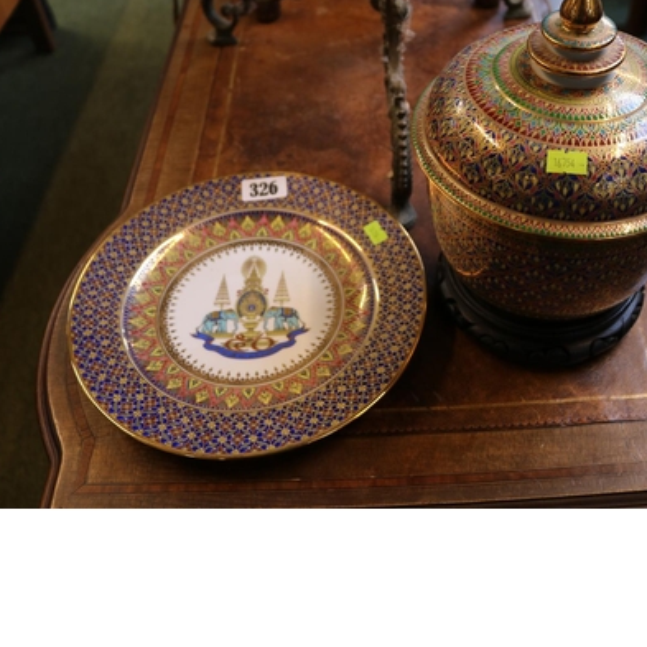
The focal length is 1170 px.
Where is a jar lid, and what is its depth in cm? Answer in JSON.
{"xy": [568, 127], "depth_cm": 76.2}
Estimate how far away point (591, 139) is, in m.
0.759
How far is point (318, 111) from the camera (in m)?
1.156
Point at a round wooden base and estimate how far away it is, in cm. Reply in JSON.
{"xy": [535, 331], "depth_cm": 89.3}
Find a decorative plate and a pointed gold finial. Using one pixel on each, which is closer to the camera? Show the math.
Decorative plate: pixel (246, 315), depth ≈ 93.7 cm
Pointed gold finial: pixel (581, 7), depth ≈ 75.2 cm
Compare the depths: 75.2 < 93.7
Closer to the camera: pointed gold finial
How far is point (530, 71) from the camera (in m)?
0.787
